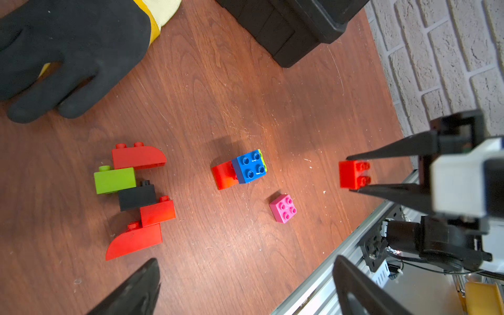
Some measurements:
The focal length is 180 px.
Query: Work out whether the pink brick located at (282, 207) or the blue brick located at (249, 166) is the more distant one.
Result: The pink brick.
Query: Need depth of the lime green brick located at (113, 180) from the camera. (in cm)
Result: 16.9 cm.
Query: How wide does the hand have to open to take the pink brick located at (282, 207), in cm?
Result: 3.6 cm.
